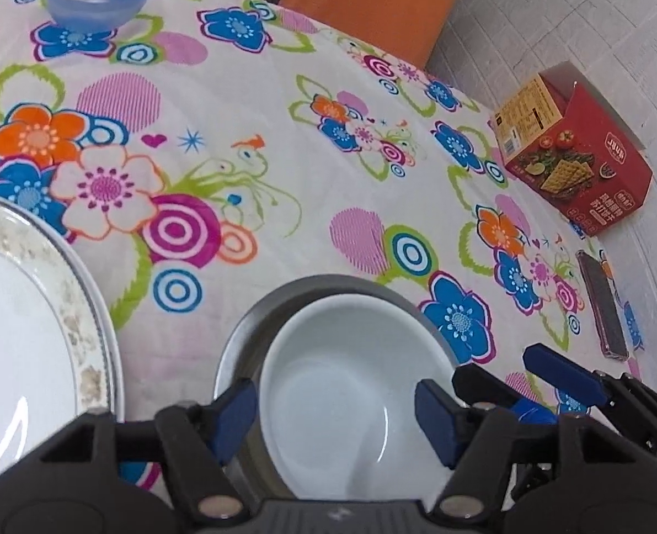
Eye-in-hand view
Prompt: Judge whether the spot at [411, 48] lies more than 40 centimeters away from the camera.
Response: yes

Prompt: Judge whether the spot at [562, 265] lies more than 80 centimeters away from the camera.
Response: no

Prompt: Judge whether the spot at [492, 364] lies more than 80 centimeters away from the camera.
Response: no

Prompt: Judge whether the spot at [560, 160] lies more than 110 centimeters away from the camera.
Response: no

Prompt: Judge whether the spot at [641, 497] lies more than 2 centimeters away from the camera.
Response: yes

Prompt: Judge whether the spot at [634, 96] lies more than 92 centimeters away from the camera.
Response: no

